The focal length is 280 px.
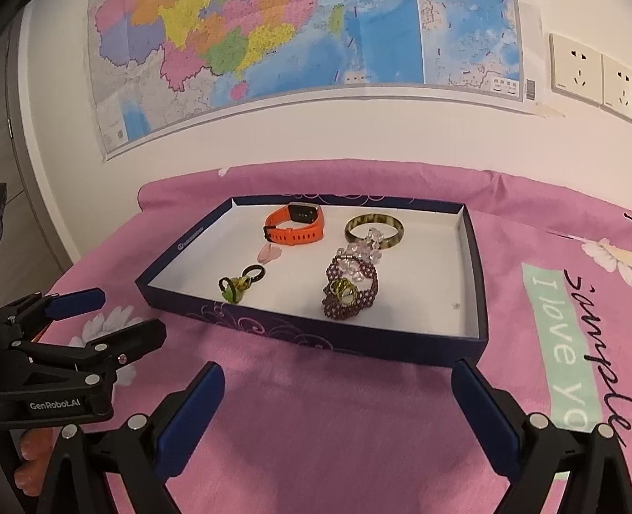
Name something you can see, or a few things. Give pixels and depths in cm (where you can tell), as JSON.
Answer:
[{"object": "purple bracelet", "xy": [349, 290]}, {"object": "tray", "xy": [290, 331], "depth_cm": 18.0}, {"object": "map", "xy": [290, 30]}]

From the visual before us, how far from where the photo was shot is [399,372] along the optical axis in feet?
0.515

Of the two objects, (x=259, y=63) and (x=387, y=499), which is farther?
(x=259, y=63)

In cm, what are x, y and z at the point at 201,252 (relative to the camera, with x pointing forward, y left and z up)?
(31.1, 13.6, 0.7)

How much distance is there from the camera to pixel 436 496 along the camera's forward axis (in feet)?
0.294

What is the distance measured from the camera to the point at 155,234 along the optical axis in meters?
0.400

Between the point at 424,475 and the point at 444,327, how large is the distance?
0.106 meters

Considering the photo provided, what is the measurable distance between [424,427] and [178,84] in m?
0.600

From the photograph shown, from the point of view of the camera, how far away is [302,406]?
5.87 inches

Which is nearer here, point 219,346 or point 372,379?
point 372,379

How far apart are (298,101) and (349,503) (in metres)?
0.448

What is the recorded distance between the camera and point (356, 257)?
235 millimetres

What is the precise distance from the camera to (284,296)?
0.760 feet

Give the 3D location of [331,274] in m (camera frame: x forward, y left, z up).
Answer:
(0.237, -0.013, -0.015)

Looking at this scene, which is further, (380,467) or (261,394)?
(261,394)

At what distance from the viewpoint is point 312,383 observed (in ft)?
0.530

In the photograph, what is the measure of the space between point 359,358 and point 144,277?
221 millimetres

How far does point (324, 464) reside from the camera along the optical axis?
0.384ft
